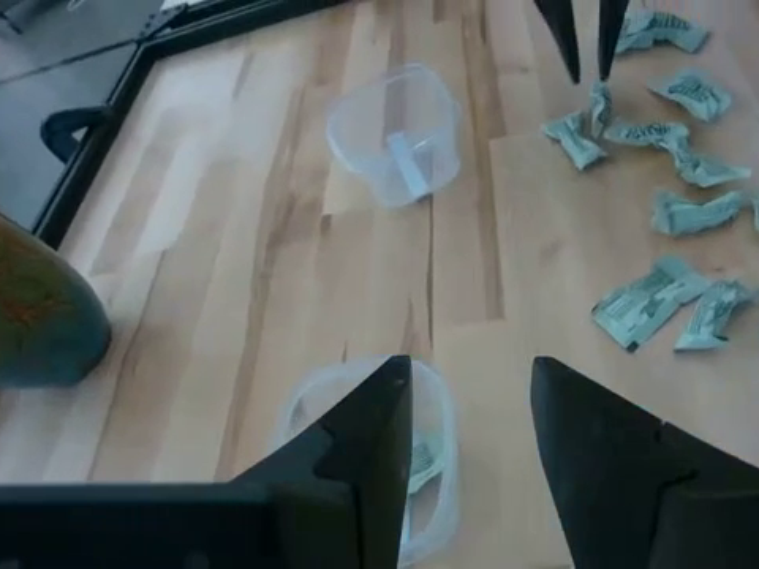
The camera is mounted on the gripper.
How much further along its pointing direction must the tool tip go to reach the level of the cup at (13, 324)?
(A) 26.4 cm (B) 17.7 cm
B

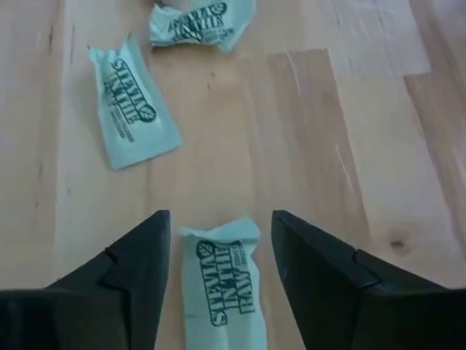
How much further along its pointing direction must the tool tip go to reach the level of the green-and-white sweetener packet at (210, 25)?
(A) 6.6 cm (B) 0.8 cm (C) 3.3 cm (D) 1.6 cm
A

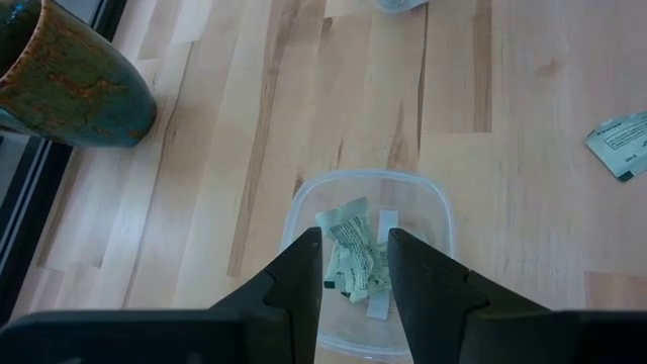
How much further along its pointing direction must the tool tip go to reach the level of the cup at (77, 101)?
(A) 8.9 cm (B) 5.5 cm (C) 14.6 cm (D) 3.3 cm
C

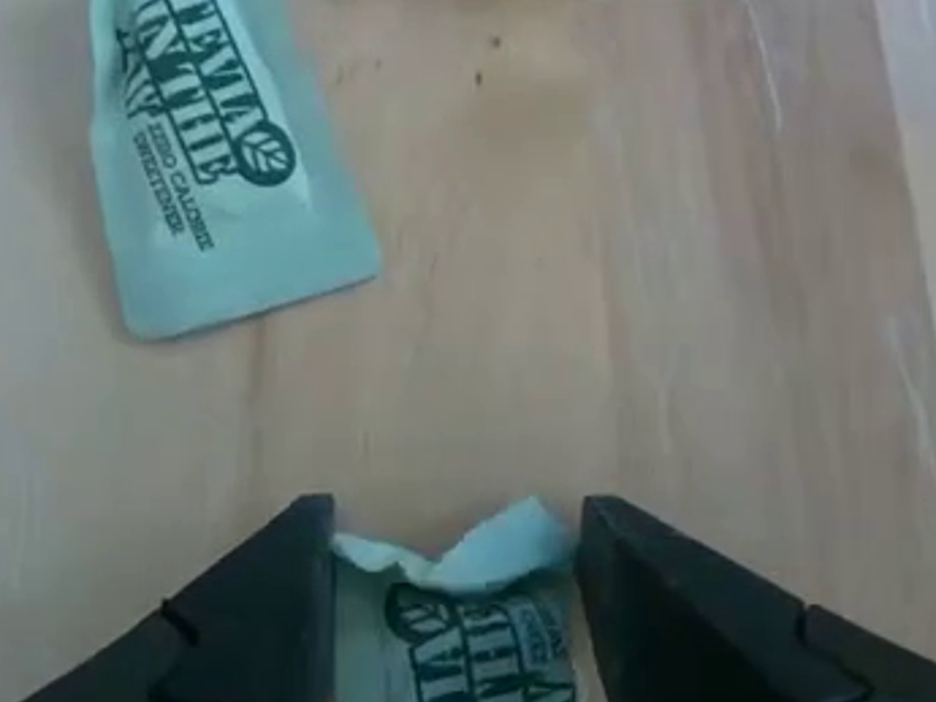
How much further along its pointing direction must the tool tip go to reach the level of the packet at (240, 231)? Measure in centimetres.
1.8 cm

